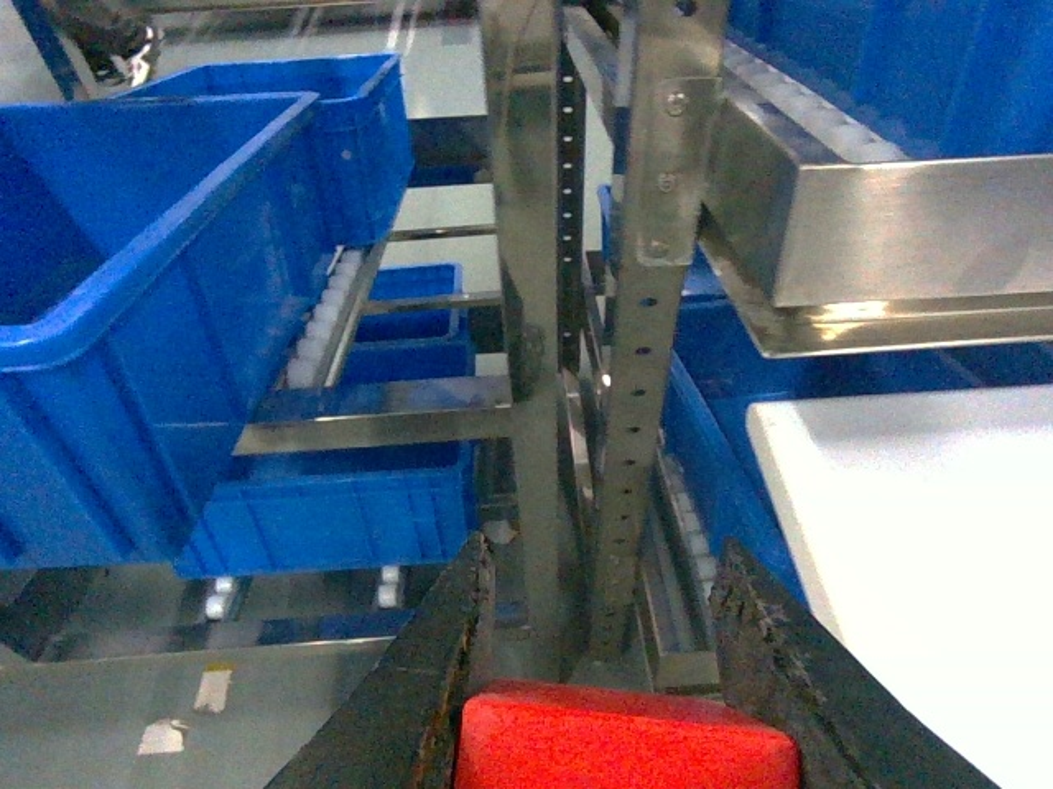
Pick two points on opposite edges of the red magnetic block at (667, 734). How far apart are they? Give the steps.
Real size ≈ 3.6 cm
Endpoints: (461, 734), (782, 734)
Apparent size = 782 - 461 = 321 px
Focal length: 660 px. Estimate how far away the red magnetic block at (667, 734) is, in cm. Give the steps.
Distance = focal length × real size / apparent size = 660 × 3.6 / 321 = 7.4 cm
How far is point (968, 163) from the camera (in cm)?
28.6
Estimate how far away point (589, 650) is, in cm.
99.2
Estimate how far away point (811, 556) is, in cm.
36.4
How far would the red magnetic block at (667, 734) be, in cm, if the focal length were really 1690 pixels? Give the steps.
Distance = focal length × real size / apparent size = 1690 × 3.6 / 321 = 19.0 cm
